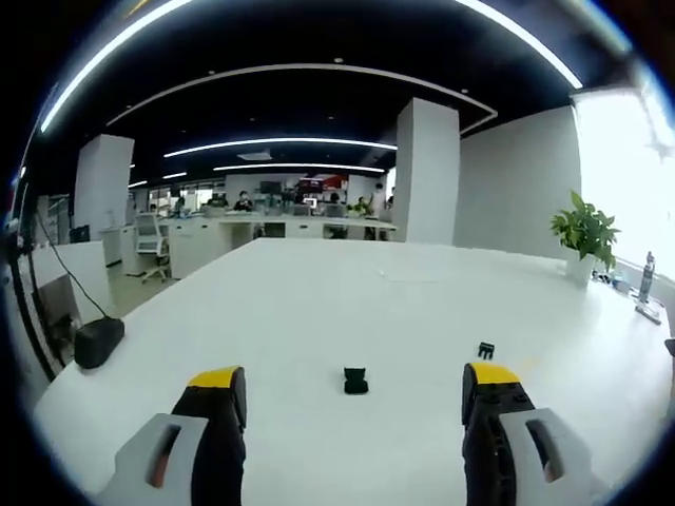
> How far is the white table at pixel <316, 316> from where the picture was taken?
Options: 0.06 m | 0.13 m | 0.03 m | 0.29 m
0.29 m
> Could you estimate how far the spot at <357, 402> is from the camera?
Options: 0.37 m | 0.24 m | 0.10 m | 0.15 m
0.15 m
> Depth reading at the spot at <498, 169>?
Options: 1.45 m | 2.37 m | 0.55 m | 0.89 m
2.37 m
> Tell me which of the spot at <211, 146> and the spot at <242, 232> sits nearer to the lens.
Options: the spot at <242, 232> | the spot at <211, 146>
the spot at <242, 232>
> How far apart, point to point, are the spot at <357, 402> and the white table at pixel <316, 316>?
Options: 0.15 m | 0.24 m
0.15 m
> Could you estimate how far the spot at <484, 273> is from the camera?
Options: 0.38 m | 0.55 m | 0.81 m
0.55 m
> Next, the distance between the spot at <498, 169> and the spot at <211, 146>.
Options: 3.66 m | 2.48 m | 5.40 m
5.40 m
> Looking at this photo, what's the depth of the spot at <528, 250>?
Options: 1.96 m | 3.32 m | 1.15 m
1.96 m
